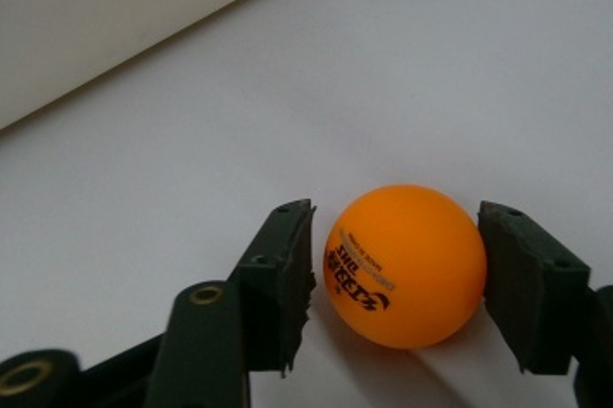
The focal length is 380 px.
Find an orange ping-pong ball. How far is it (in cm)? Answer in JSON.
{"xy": [406, 267], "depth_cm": 6.7}
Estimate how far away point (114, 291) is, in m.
0.12
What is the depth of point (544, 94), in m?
0.15
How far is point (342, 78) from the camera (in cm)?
16.0
